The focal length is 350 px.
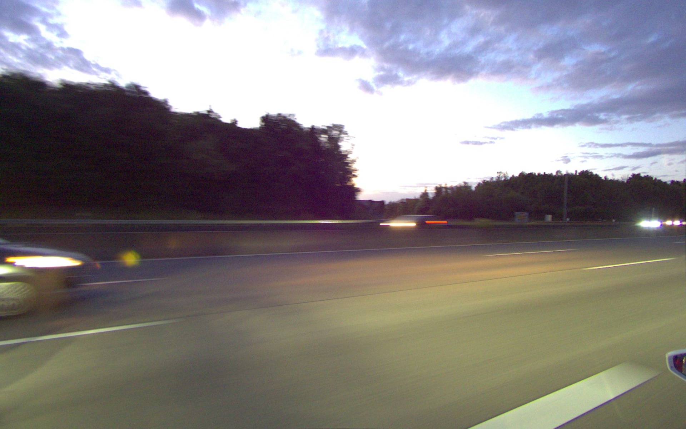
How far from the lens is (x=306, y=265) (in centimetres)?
1016

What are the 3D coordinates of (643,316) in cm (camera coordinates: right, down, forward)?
(459, 148, 542)

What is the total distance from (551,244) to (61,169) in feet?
123

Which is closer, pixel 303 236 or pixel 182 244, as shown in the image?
pixel 182 244

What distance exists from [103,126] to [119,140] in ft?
5.63

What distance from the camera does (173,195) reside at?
117 ft

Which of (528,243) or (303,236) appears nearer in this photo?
(303,236)

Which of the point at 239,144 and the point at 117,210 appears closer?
the point at 117,210

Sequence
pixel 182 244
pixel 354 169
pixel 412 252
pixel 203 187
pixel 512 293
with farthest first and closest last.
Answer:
pixel 354 169 → pixel 203 187 → pixel 412 252 → pixel 182 244 → pixel 512 293

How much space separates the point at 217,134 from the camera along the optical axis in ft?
130

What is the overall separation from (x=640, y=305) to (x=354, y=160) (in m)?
45.7

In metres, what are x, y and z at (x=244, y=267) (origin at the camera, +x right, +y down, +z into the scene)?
(-2.79, 1.34, 9.71)

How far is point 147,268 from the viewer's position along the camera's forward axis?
9.15m

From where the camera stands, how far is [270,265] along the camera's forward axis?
10.1 m

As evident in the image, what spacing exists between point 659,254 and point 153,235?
19851 mm

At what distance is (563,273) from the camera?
9.48 meters

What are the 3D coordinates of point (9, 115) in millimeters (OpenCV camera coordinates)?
(-27752, -8054, 29065)

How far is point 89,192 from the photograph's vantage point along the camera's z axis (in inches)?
1243

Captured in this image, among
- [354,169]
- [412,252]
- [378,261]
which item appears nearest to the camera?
[378,261]

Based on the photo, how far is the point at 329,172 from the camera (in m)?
51.6

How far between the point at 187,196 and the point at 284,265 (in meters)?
30.8

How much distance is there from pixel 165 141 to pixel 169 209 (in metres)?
9.22

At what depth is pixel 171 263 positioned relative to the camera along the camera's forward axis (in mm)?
10163
